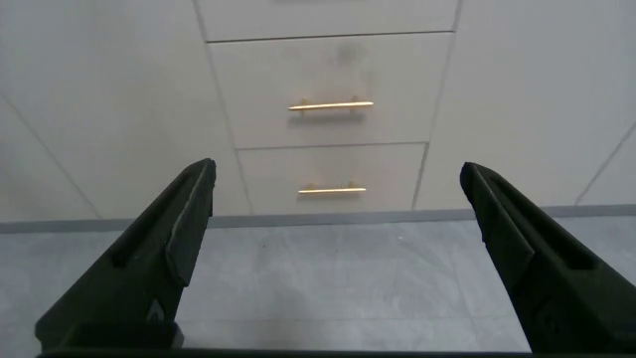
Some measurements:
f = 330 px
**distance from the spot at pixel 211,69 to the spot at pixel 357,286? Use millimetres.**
546

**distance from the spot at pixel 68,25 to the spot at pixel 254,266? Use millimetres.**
587

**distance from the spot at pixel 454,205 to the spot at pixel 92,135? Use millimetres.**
824

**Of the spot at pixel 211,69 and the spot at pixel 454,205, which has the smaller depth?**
spot at pixel 211,69

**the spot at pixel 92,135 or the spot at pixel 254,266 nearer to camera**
spot at pixel 92,135

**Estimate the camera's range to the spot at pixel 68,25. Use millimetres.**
505

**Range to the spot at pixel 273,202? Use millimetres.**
798

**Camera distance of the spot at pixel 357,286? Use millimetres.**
745

